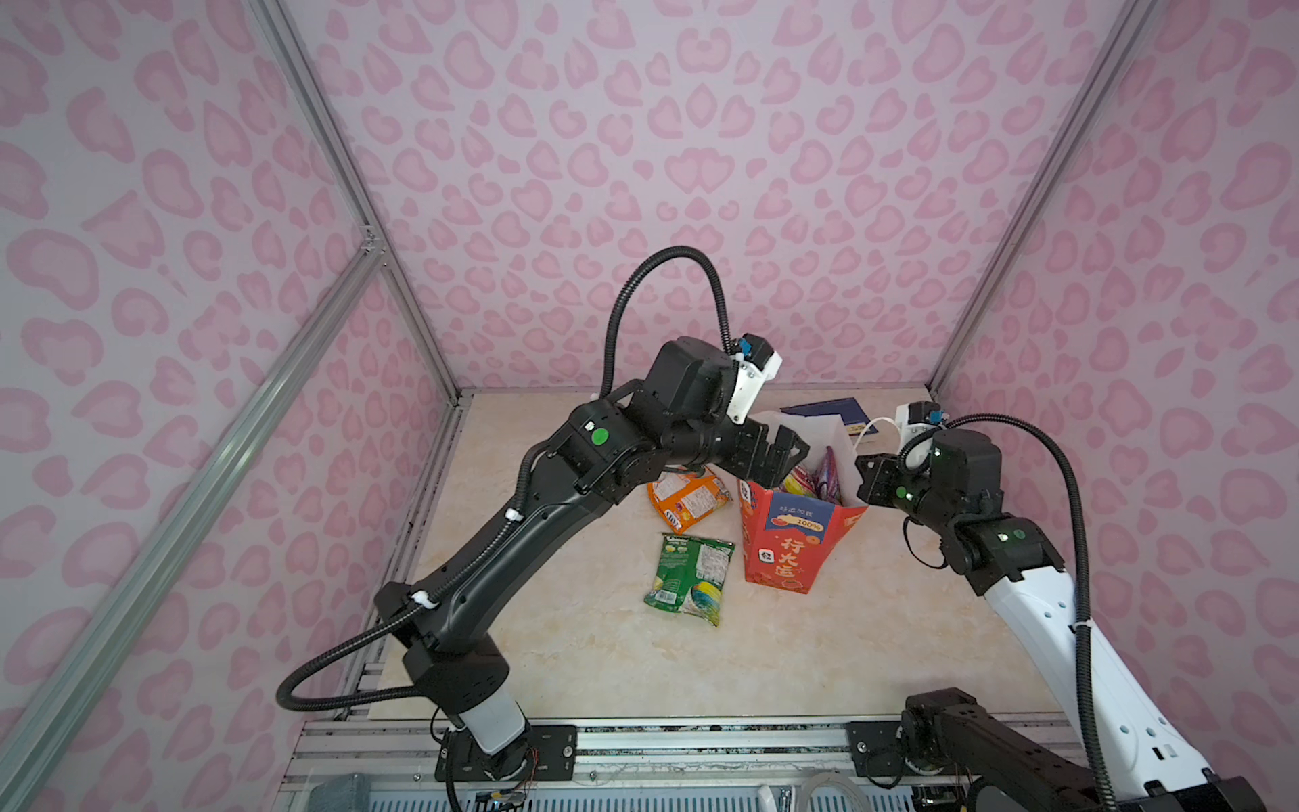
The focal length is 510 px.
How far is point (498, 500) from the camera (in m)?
1.04
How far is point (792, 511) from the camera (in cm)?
75.2
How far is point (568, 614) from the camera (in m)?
0.89
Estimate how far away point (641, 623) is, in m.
0.87
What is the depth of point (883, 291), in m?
1.07
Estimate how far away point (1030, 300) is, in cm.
96.2
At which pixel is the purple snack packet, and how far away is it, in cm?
(827, 484), 84.3 cm
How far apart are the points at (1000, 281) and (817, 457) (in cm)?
53.9
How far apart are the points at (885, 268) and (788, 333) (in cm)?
23.6
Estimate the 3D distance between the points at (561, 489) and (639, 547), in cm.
57.3
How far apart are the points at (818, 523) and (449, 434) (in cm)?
84.9
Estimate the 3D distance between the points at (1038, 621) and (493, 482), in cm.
92.7
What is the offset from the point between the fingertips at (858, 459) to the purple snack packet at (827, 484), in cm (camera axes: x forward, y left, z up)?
7.8, 2.3, -4.6
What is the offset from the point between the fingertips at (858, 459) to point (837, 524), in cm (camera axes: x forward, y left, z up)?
-2.3, 3.8, -9.4
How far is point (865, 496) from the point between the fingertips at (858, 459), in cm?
11.1
